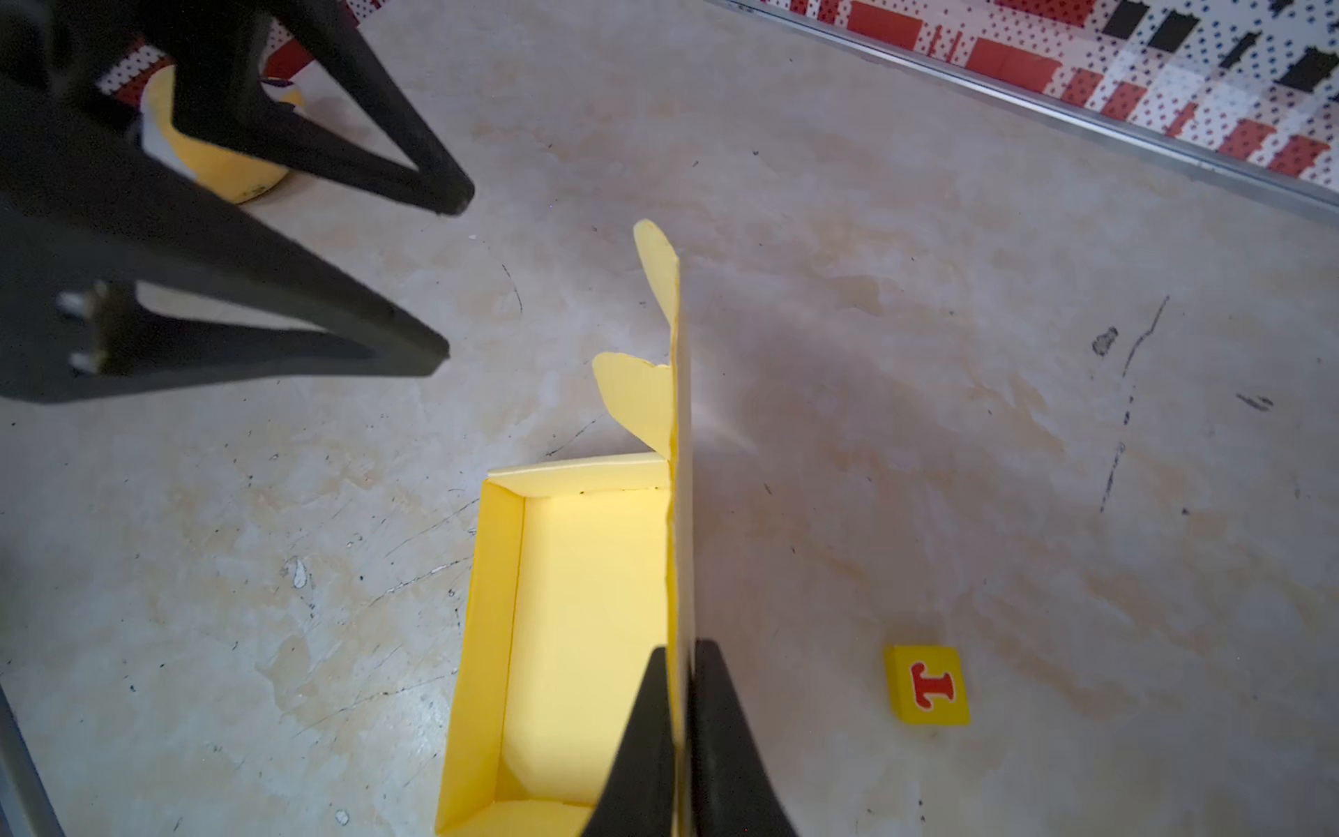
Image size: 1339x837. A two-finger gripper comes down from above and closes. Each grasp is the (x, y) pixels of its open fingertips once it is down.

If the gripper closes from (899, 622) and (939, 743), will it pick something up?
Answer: Yes

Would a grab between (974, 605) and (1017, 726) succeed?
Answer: No

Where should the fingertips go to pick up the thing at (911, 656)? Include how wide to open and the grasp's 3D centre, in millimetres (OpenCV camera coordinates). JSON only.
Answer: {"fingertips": [[865, 680], [974, 682]], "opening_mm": 50, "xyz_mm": [116, 124, 227]}

